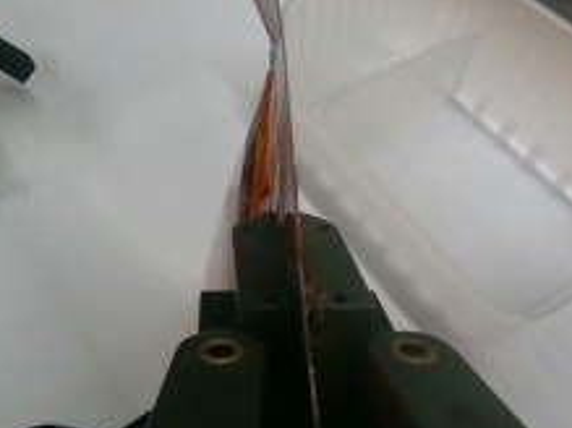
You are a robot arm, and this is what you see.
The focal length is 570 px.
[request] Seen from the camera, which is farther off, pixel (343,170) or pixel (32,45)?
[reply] pixel (32,45)
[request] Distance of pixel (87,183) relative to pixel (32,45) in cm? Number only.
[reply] 15.7
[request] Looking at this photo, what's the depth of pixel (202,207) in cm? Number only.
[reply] 37.6
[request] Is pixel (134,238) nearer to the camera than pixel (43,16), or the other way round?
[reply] pixel (134,238)
